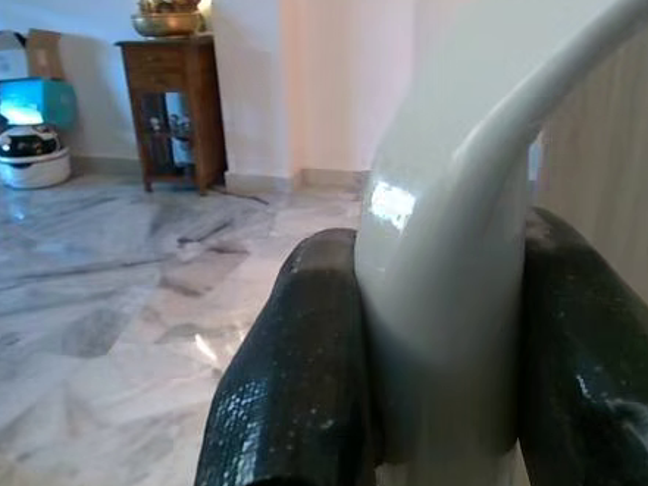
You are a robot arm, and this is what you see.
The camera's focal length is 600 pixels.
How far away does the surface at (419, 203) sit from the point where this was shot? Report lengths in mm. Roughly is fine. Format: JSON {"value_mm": 63}
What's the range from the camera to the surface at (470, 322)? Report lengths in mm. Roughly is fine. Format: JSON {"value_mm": 65}
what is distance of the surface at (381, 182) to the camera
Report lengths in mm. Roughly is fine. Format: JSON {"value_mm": 70}
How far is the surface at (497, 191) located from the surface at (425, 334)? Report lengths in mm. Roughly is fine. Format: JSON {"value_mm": 18}
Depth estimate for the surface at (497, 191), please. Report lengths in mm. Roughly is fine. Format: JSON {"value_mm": 60}
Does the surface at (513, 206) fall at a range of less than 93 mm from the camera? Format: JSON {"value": true}
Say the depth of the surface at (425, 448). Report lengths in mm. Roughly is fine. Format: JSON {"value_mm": 74}
